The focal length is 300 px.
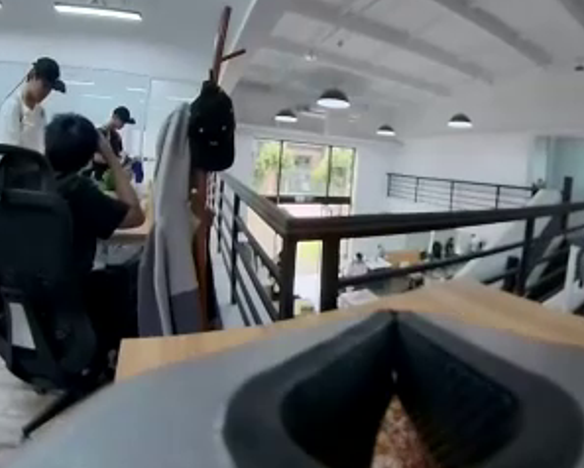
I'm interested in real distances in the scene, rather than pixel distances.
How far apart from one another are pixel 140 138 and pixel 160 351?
194.08 inches

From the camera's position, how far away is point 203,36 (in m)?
4.195

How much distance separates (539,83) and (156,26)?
713.8 cm

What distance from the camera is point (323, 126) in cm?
619.4

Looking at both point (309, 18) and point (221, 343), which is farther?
point (309, 18)

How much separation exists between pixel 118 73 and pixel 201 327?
492.8 cm

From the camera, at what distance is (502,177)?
16.080ft

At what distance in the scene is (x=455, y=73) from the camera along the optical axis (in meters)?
4.936

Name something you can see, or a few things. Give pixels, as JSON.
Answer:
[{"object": "twigs", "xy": [411, 463]}]

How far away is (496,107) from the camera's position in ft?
15.434

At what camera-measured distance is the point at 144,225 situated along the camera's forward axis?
1761 mm

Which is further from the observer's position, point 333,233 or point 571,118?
point 571,118

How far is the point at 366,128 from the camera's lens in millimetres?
6181

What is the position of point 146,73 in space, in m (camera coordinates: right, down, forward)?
(-2.474, -2.404, 4.338)

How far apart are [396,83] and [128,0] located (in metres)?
5.204

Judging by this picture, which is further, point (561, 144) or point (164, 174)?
point (561, 144)

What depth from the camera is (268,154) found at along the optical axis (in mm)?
6236

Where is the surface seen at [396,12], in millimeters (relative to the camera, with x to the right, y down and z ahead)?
(1409, -3307, 3454)
